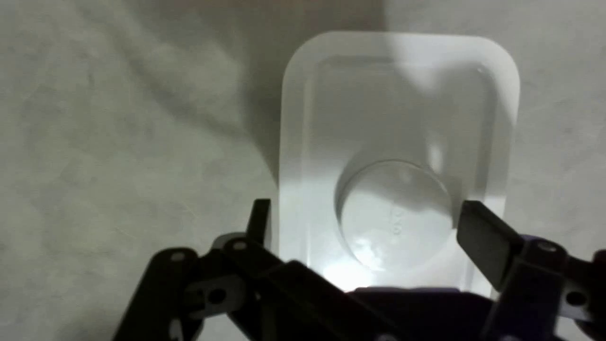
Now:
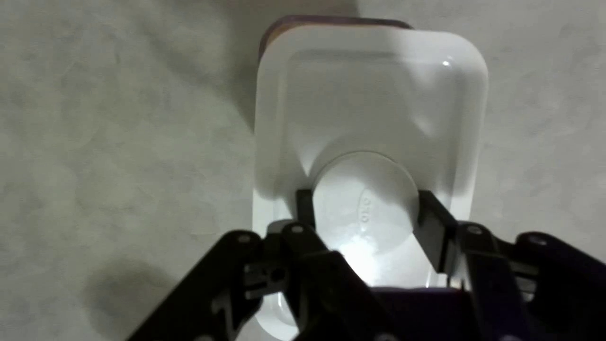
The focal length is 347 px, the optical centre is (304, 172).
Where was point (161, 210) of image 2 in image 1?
[144, 253]
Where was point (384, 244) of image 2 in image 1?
moved
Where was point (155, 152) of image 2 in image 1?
[136, 188]
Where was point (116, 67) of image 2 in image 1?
[90, 90]
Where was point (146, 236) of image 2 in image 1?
[126, 283]
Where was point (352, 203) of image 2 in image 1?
moved
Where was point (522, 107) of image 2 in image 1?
[556, 138]
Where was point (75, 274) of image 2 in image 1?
[42, 327]
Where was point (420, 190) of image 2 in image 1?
moved
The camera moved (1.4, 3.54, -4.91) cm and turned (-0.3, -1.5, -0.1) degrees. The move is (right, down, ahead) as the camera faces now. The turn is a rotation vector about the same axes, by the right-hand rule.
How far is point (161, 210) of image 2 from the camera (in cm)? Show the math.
In image 1: (144, 253)
Lens distortion: small
Corrected for the turn = (144, 253) rotated by (0.3, 1.5, 0.1) degrees = (155, 250)
Disparity in y = 250 − 210 = 40 px
Pixels from centre = 250 − 172 = 78 px
Depth = (focal length × move down − pixels from centre × move ahead) ÷ disparity = (347 × 3.54 − 78 × (-4.91)) ÷ 40 = (1228.38 − (-382.98)) ÷ 40 = 1611.36 ÷ 40 = 40.3 cm
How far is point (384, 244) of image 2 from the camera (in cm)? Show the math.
In image 1: it moved, so can't triangulate
Estimated depth ≈ 16.7 cm
